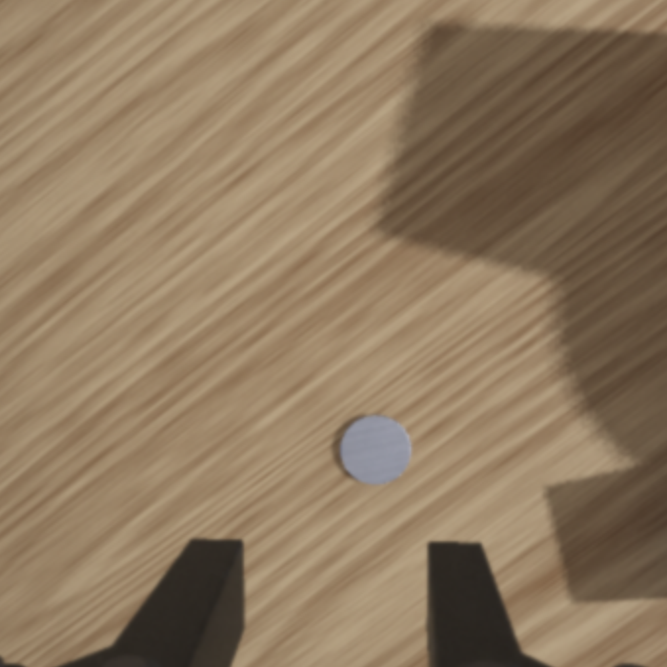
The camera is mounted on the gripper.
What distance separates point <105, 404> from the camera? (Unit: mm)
Approximately 243mm.

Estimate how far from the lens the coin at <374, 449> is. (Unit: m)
0.24m or so.

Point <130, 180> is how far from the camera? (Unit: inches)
Depth: 9in.

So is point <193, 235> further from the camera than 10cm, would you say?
yep

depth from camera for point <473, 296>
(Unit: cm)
That's 23cm.

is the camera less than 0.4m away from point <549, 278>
yep

